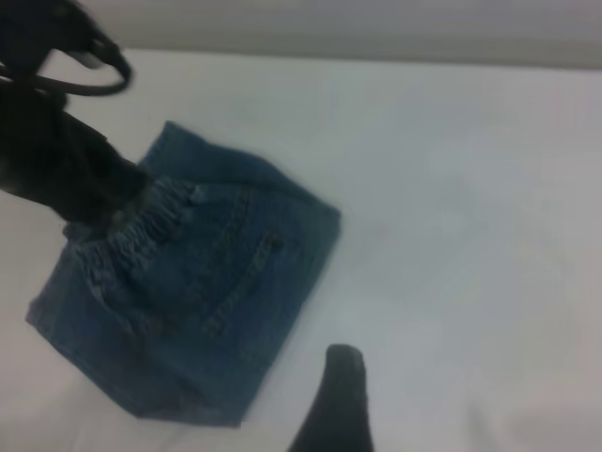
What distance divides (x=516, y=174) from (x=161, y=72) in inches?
17.66

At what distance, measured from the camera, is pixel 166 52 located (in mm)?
743

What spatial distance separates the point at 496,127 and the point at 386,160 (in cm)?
11.8

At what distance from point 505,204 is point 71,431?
0.51 m

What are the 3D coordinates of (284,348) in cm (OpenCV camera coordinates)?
(-1.2, 11.9, 58.2)

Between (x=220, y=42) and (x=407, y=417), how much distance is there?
51.7cm

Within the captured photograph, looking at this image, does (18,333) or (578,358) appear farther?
(18,333)

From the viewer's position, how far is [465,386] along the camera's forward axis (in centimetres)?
53.2

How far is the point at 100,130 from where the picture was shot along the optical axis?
732 millimetres

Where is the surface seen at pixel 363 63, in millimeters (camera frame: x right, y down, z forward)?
(78, -195, 667)

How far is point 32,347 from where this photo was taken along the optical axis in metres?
0.66

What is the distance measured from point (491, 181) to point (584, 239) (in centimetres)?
10.3

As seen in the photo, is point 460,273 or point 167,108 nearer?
point 460,273

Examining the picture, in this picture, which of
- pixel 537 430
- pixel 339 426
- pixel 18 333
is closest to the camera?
pixel 339 426

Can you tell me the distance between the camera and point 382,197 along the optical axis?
2.004 ft

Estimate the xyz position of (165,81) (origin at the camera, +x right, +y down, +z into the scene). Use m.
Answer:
(-0.167, -0.191, 0.731)

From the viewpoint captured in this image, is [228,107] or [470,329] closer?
[470,329]

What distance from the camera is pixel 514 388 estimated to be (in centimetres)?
52.0

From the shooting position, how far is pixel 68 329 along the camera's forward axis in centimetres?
63.6

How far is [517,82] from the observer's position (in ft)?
2.01

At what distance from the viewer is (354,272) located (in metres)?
0.59

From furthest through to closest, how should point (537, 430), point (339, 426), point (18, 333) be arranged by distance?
point (18, 333) → point (537, 430) → point (339, 426)

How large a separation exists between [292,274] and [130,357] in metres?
0.19
